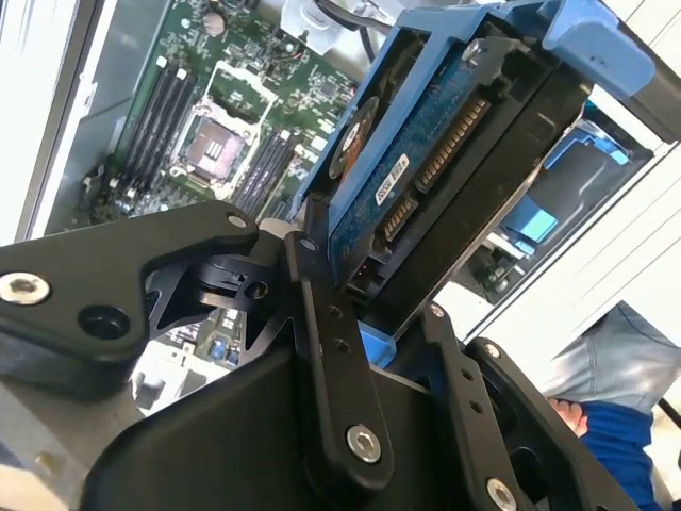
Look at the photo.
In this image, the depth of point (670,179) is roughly 53 centimetres.
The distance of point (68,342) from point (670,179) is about 67 centimetres.
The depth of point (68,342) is 6 centimetres.
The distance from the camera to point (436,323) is 12 centimetres.
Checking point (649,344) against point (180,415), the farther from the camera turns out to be point (649,344).
